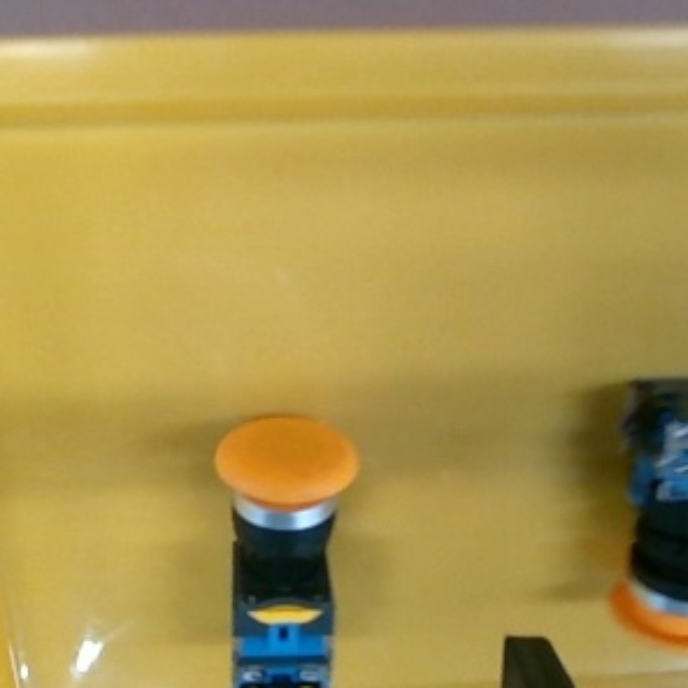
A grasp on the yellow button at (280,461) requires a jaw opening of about 4 cm.
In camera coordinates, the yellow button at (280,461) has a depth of 25 cm.
